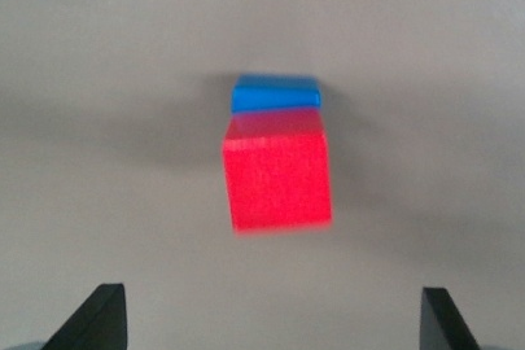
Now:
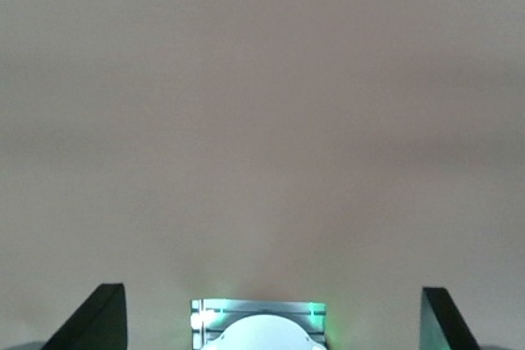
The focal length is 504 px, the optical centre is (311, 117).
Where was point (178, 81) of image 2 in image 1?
[133, 338]
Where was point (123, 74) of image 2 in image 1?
[46, 315]
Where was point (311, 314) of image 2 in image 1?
out of view
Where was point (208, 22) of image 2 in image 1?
[201, 266]
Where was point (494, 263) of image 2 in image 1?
out of view
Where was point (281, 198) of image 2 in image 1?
out of view
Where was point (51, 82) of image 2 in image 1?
out of view
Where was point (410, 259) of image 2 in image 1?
out of view
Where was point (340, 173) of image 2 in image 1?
out of view
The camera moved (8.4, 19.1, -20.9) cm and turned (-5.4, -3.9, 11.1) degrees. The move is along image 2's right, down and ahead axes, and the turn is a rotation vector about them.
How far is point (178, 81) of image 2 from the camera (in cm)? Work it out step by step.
Match in image 1: (133, 338)
Lens distortion: small
Without the rotation = (133, 338) rotated by (5.4, 3.9, -11.1) degrees = (215, 305)
Shift in y = 305 - 81 = 224 px
Pixels from centre = 305 - 117 = 188 px
Depth = (focal length * move down - pixels from centre * move ahead) / shift = (504 * 19.1 - 188 * (-20.9)) / 224 = (9626.4 - (-3929.2)) / 224 = 13555.6 / 224 = 60.5 cm
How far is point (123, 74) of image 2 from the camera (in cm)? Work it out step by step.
Match in image 1: (46, 315)
Lens distortion: small
Without the rotation = (46, 315) rotated by (5.4, 3.9, -11.1) degrees = (132, 298)
Shift in y = 298 - 74 = 224 px
Pixels from centre = 298 - 117 = 181 px
Depth = (focal length * move down - pixels from centre * move ahead) / shift = (504 * 19.1 - 181 * (-20.9)) / 224 = (9626.4 - (-3782.9)) / 224 = 13409.3 / 224 = 59.9 cm
